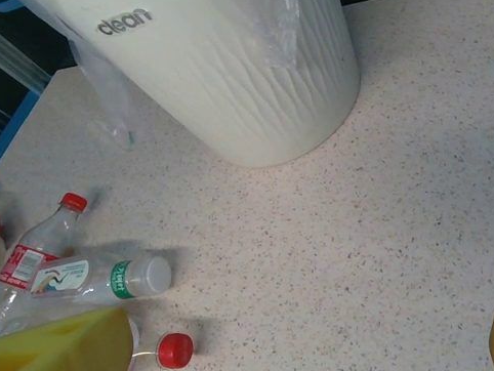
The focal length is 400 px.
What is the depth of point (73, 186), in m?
0.612
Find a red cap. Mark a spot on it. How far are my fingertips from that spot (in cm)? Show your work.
Where the fingertips would meet: pixel (309, 327), depth ≈ 9.3 cm
Red cap: pixel (175, 345), depth ≈ 35.6 cm
Ahead = object depth - fingertip depth = 35.6 - 9.3 = 26.3 cm
Right of the fingertips ≈ -11.6 cm
Down from the fingertips ≈ 11.5 cm
Total distance = √(ahead² + right² + down²) = √(26.3² + (-11.6)² + 11.5²) = 31.0 cm
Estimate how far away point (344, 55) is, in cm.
42.9
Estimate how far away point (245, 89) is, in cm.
35.9
